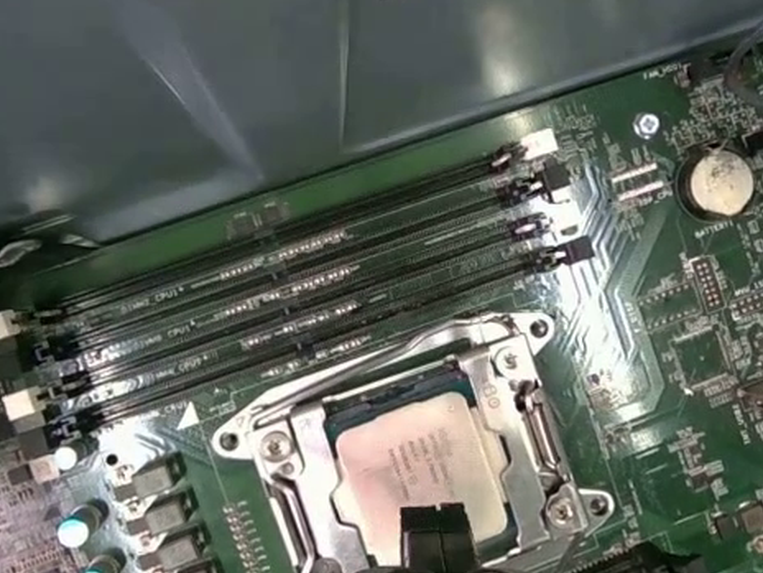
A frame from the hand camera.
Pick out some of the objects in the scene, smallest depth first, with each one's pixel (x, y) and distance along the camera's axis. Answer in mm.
1. silver metal screw: [277, 447]; 180 mm
2. silver metal screw: [561, 511]; 187 mm
3. silver metal screw: [647, 125]; 196 mm

